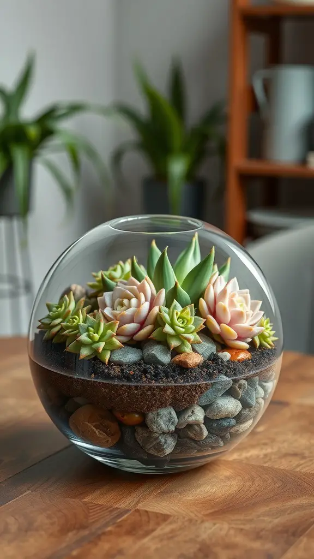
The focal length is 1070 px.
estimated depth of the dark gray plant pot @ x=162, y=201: 2902 millimeters
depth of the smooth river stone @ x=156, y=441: 941 millimeters
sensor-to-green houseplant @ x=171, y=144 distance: 2843 millimeters
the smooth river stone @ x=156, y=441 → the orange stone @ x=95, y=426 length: 57 millimeters
